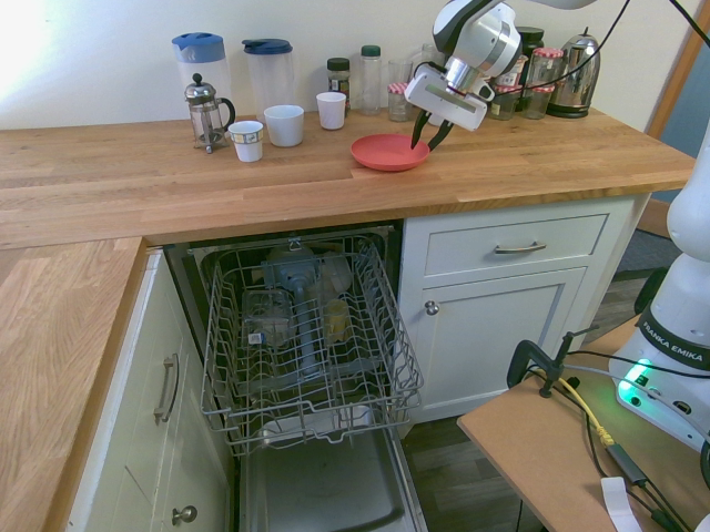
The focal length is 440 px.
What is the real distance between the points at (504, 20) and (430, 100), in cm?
21.2
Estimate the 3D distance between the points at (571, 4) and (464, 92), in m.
0.326
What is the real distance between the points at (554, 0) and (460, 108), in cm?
34.8
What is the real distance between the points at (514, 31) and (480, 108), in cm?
20.1
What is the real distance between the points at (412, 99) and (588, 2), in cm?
39.8
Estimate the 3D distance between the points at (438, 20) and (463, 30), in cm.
6.0
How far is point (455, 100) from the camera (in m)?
1.011
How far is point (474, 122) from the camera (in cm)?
104.7
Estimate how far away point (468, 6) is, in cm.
77.0
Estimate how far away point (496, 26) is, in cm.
82.9
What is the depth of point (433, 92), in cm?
99.1
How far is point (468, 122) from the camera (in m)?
1.045
